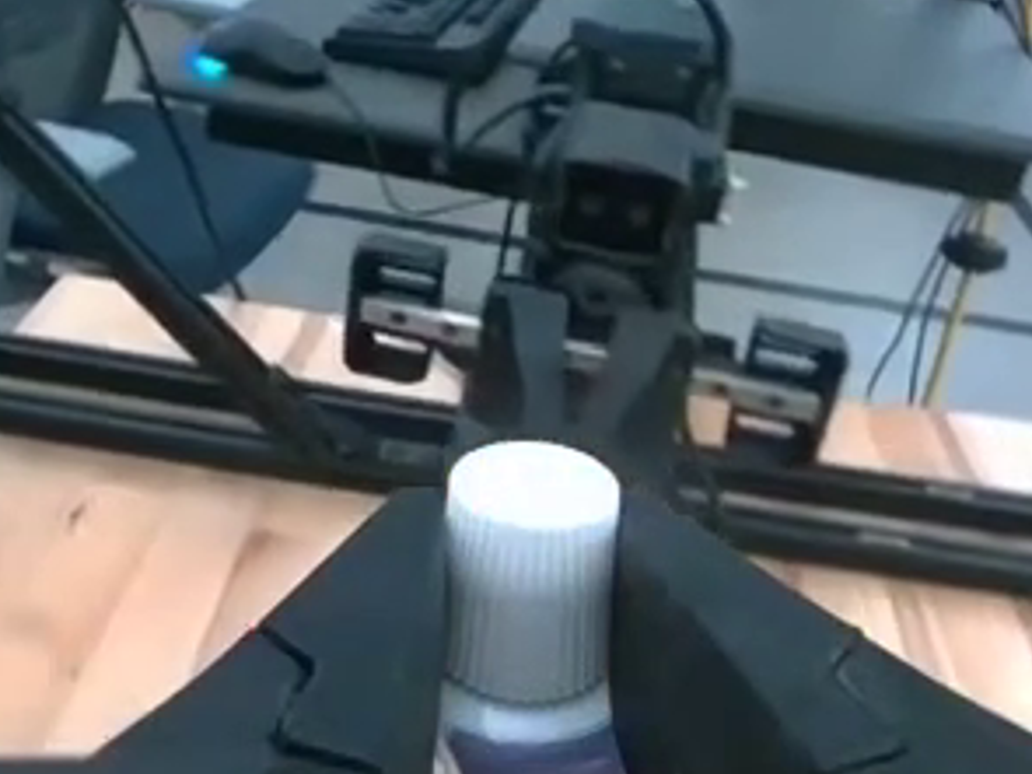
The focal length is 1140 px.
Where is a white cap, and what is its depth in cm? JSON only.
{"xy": [533, 495], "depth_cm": 9.5}
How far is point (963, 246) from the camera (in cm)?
114.1
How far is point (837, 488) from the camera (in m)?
0.65
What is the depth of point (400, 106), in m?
0.98
